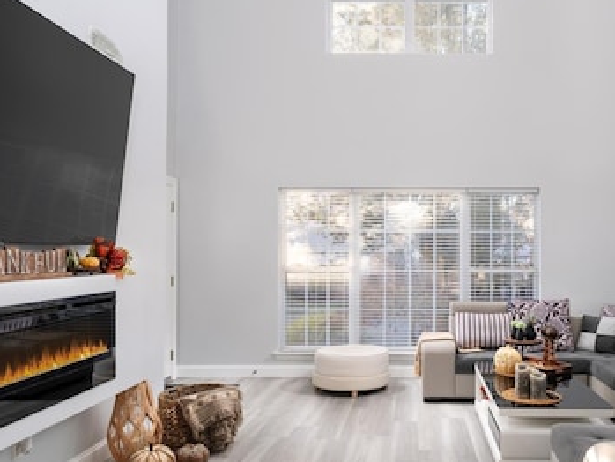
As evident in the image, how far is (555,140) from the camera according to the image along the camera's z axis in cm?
570

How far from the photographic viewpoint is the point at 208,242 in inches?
250

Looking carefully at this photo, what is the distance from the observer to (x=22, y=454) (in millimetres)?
3097

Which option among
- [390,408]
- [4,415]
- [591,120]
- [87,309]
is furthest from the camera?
[591,120]

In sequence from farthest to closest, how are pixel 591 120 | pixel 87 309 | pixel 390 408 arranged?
pixel 591 120
pixel 390 408
pixel 87 309

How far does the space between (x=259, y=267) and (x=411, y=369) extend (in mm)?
1965

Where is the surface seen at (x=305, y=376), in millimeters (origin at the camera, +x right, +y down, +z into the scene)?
(4, 1563, 6092)

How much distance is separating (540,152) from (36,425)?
5014mm

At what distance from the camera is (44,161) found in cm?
316

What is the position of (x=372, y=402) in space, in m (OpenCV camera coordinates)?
(0.59, 1.54, 4.99)

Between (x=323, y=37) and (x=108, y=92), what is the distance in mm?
3136

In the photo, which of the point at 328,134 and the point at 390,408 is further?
the point at 328,134

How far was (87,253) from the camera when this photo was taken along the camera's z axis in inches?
147

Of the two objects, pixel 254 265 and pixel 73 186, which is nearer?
pixel 73 186

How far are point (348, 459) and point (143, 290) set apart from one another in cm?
177

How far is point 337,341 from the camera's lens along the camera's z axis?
6167 millimetres

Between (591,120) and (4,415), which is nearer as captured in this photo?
(4,415)

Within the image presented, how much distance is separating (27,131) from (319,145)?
138 inches

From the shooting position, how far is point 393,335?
237 inches

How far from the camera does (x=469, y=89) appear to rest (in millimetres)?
5876

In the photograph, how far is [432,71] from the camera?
5.96 meters

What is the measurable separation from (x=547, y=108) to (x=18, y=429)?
5310mm

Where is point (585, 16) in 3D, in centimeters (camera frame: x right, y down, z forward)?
(297, -230, 566)
